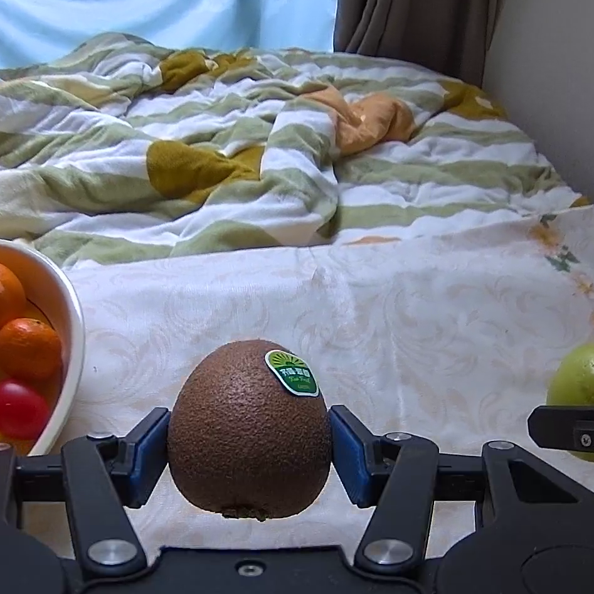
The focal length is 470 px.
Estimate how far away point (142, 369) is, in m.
0.244
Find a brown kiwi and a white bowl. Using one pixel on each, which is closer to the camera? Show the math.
Brown kiwi: pixel (248, 446), depth ≈ 11.8 cm
White bowl: pixel (49, 290), depth ≈ 24.5 cm
Compare the depths: 11.8 < 24.5
Answer: brown kiwi
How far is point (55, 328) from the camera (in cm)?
24.4
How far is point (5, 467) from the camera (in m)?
0.085
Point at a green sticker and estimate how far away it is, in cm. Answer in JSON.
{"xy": [290, 369], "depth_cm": 13.4}
